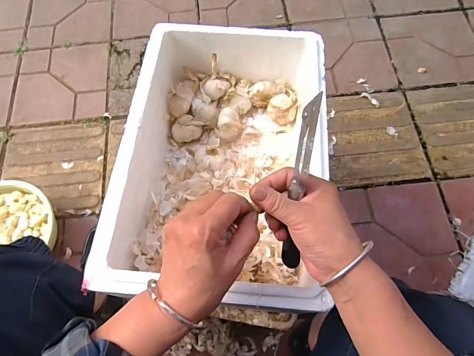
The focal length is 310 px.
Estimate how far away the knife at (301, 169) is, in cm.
30.2
